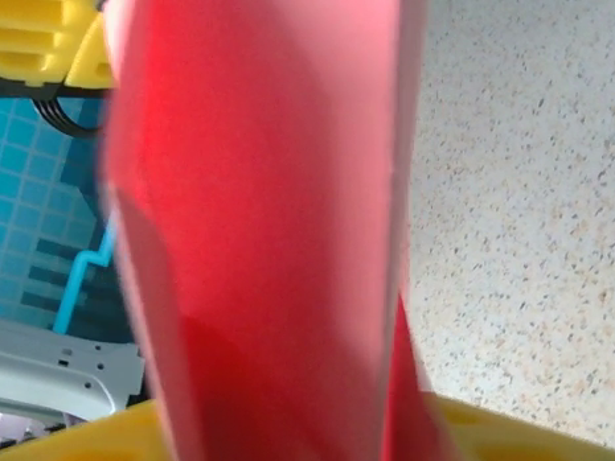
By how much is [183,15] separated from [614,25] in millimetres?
305

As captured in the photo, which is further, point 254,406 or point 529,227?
point 529,227

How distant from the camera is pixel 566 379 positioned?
243 mm

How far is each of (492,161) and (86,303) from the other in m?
0.629

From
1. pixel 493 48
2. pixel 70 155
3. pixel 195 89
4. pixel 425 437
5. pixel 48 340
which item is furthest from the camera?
pixel 70 155

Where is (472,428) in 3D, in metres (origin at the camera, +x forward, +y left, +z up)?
(0.074, -0.024, -0.028)

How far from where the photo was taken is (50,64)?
0.097 metres

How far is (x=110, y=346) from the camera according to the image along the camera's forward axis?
447mm

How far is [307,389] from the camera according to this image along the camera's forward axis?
63mm

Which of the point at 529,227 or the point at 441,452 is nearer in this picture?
the point at 441,452

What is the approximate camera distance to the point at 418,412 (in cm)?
7.8

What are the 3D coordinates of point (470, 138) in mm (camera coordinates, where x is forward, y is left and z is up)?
(370, -116, 66)

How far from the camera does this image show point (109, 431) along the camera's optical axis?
2.90 inches

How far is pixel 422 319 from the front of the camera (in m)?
0.359

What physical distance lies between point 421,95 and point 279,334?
0.427 metres

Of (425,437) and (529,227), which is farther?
(529,227)

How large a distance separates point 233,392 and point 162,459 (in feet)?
0.044

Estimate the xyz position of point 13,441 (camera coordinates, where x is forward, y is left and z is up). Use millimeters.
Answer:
(628, 363, -262)

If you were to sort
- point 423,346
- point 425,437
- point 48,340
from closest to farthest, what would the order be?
point 425,437 < point 423,346 < point 48,340

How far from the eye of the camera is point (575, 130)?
0.283m

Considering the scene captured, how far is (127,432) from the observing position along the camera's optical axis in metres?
0.073

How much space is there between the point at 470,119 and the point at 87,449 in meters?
0.358
